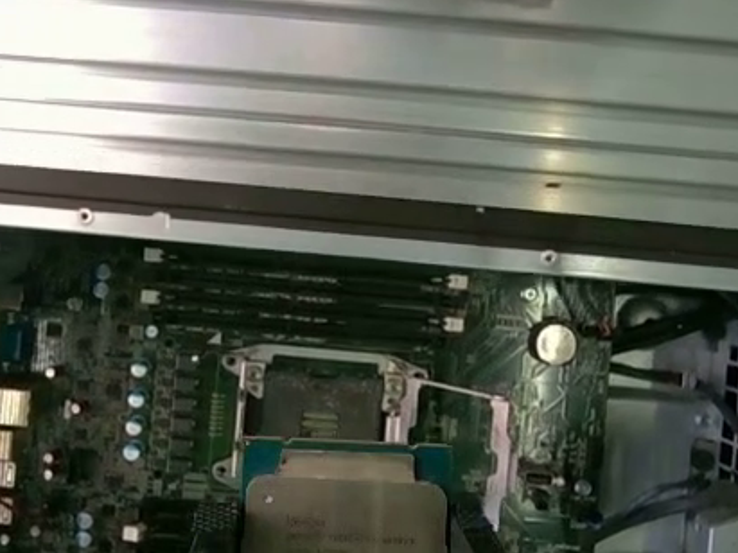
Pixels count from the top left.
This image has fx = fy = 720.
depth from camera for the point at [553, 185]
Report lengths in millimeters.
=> Approximately 392 millimeters
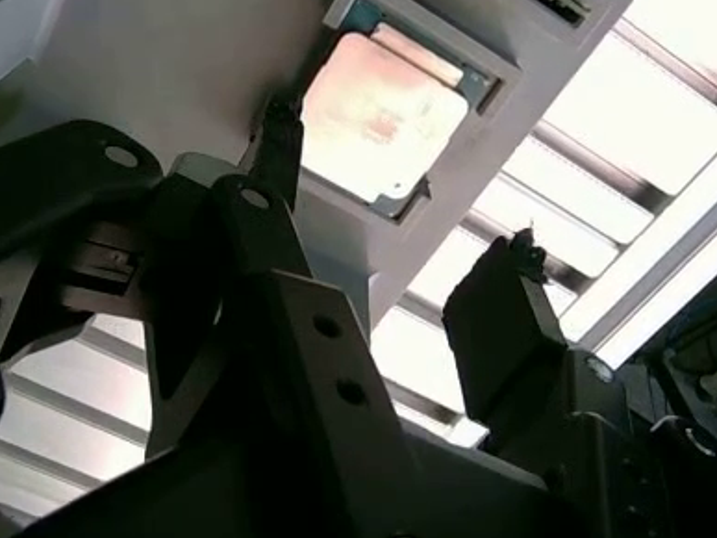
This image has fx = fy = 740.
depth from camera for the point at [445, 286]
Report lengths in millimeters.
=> Approximately 274 millimeters
